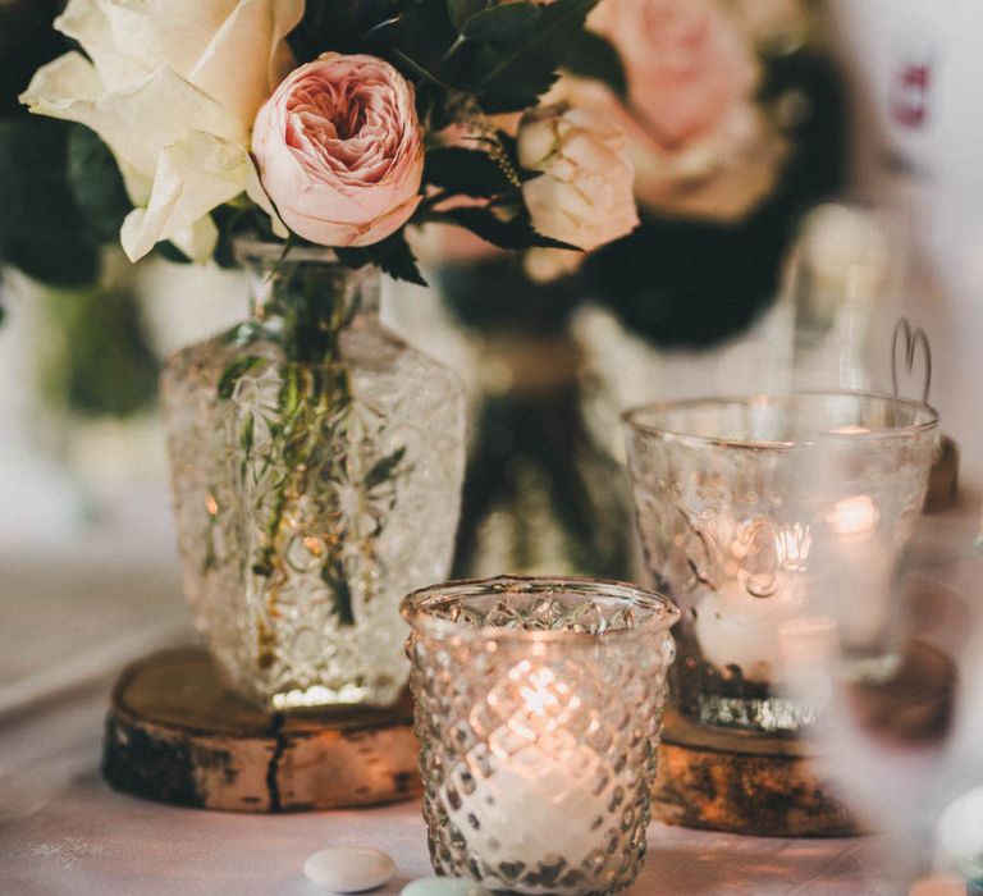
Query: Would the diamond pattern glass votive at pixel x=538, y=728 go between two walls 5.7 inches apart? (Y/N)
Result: Y
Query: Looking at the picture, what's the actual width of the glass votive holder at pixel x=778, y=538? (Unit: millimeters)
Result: The glass votive holder at pixel x=778, y=538 measures 94 millimeters across.
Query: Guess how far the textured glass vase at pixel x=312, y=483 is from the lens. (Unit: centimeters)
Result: The textured glass vase at pixel x=312, y=483 lies at roughly 55.9 centimeters from the camera.
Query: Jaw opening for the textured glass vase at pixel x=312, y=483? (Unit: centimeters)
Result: The breadth of the textured glass vase at pixel x=312, y=483 is about 8.0 centimeters.
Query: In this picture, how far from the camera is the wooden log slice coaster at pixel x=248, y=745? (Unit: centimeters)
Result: In camera coordinates, the wooden log slice coaster at pixel x=248, y=745 has a depth of 55.6 centimeters.
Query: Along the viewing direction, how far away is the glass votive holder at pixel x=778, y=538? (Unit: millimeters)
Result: The camera is separated from the glass votive holder at pixel x=778, y=538 by 545 millimeters.
